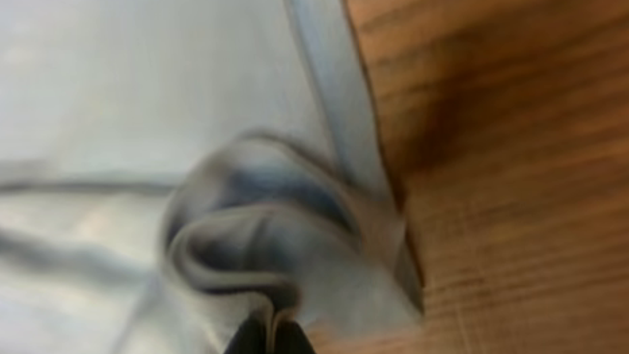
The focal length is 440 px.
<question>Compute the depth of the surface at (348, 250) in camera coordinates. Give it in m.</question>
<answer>0.125 m from the camera.</answer>
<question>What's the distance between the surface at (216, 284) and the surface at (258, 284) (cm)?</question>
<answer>That's roughly 1.4 cm.</answer>
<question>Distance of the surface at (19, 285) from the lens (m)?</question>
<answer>It's roughly 0.158 m from the lens.</answer>
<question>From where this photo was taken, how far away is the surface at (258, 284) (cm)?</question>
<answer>Approximately 13.3 cm.</answer>
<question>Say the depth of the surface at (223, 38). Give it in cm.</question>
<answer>About 11.2 cm from the camera.</answer>
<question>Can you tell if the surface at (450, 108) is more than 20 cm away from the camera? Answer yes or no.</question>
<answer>No</answer>
